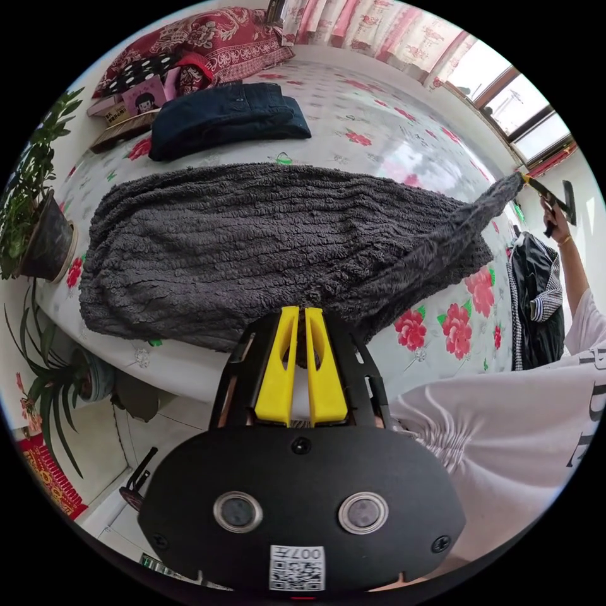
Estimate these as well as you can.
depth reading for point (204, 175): 185mm
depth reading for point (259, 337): 93mm
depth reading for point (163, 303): 157mm
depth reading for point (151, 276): 158mm
